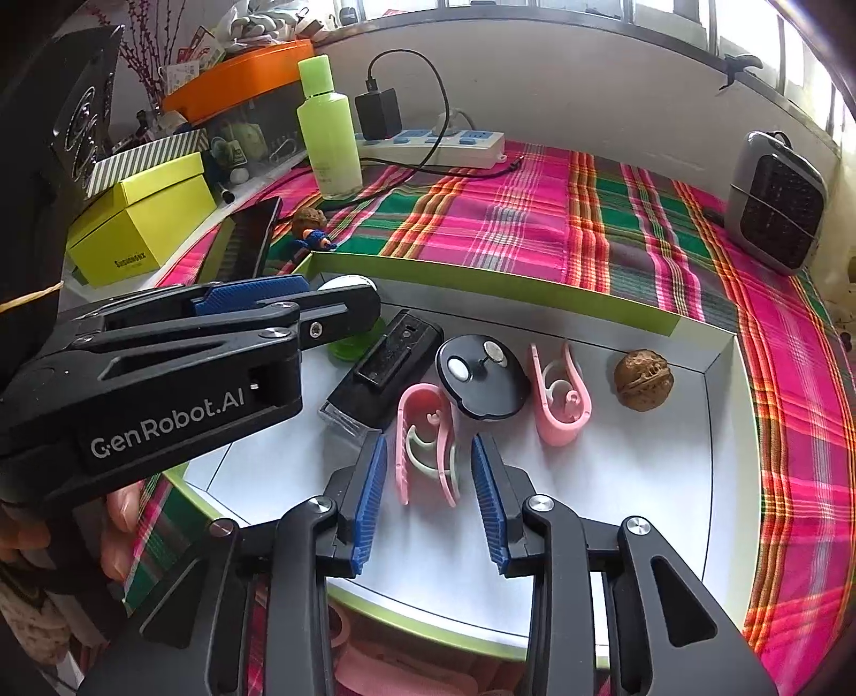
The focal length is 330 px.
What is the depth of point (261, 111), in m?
0.353
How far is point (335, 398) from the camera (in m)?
0.134
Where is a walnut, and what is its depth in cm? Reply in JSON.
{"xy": [642, 381], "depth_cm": 11.9}
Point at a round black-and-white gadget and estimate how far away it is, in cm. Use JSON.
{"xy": [480, 378], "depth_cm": 13.2}
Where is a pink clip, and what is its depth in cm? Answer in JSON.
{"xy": [423, 443], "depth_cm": 12.6}
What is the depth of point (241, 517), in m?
0.123
